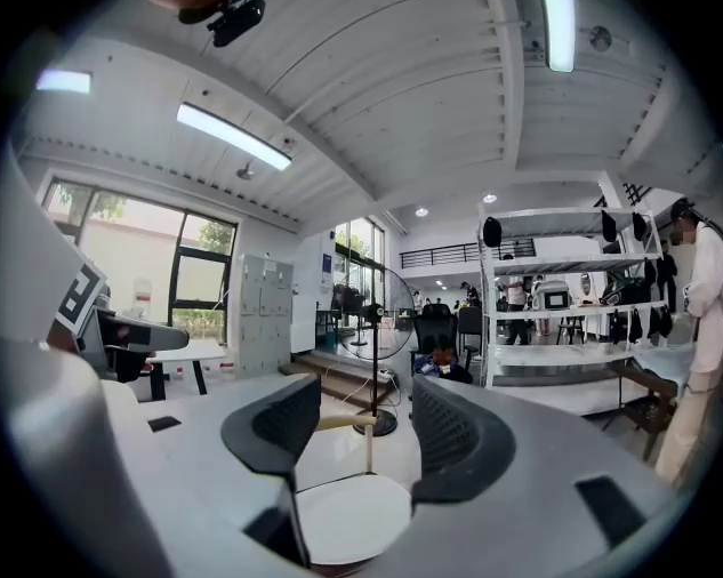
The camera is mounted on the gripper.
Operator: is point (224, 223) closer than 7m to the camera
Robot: yes
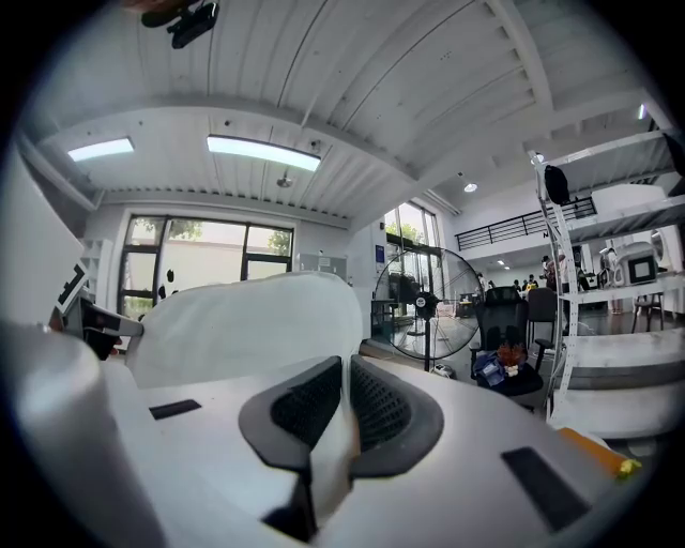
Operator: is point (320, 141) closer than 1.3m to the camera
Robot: no
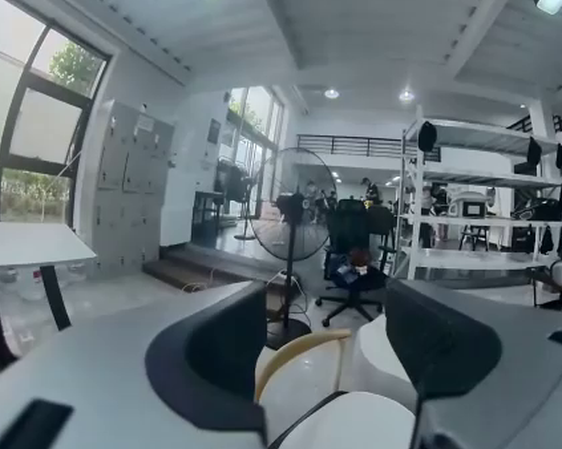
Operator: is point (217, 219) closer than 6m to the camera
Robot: yes
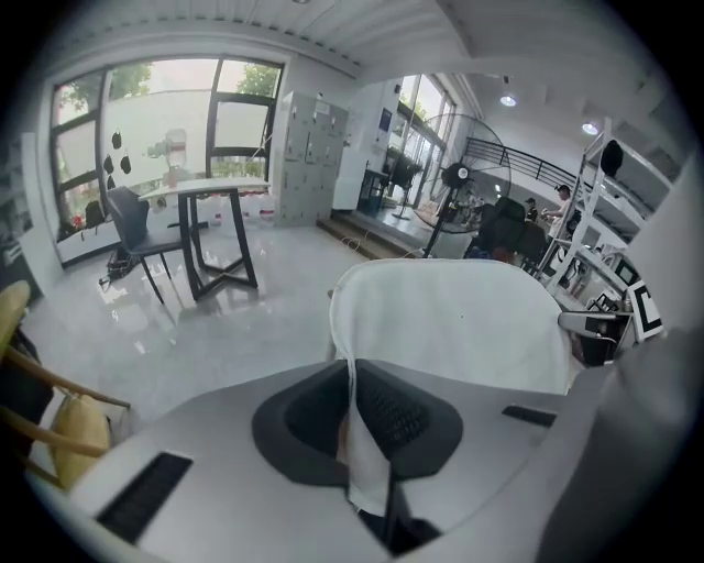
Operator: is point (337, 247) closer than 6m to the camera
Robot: yes
